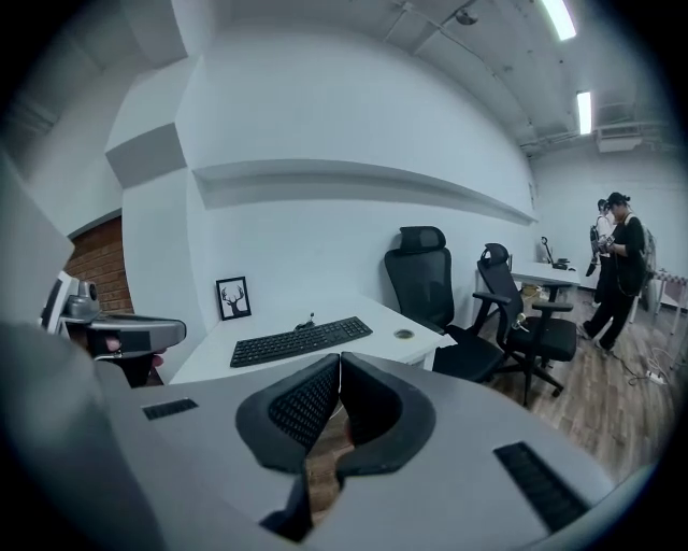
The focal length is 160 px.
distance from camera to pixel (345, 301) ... 0.852 m
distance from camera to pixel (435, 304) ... 0.977 m
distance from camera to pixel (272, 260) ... 0.801 m
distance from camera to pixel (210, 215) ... 0.666 m
